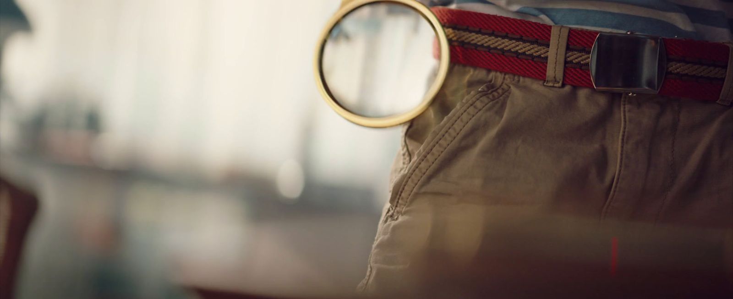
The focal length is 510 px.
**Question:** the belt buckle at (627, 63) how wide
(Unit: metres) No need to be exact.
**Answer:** 0.05 metres.

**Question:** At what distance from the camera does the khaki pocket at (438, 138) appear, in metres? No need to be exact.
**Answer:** 0.37 metres.

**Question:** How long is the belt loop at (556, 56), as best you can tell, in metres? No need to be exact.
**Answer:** 0.04 metres.

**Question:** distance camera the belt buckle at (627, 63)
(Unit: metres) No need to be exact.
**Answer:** 0.37 metres.

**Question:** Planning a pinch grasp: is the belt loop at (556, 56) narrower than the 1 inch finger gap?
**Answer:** Yep.

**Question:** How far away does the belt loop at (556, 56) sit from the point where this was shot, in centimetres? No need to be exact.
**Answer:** 37 centimetres.

